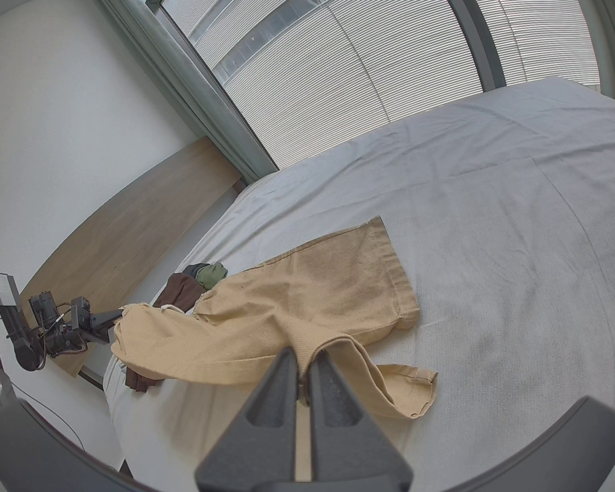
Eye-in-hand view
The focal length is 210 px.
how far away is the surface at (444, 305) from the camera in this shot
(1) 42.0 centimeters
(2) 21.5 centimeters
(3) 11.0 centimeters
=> (2)
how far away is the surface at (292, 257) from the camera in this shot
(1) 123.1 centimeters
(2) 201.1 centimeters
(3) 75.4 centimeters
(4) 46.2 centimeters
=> (4)
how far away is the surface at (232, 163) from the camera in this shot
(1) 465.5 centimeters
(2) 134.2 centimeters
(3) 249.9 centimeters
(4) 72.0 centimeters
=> (2)
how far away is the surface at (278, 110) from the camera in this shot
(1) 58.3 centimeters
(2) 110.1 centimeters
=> (2)
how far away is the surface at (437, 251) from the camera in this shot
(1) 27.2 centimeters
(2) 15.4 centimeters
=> (1)
